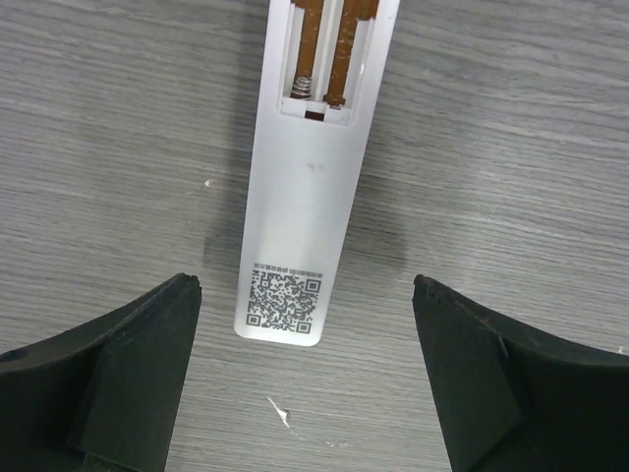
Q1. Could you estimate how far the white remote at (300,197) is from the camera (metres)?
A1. 0.127 m

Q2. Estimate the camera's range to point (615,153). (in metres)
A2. 0.141 m

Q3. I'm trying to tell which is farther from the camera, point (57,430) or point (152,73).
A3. point (152,73)

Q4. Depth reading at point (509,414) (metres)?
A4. 0.079 m

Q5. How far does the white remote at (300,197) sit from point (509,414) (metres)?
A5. 0.083 m

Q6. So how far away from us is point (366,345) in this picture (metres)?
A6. 0.179 m

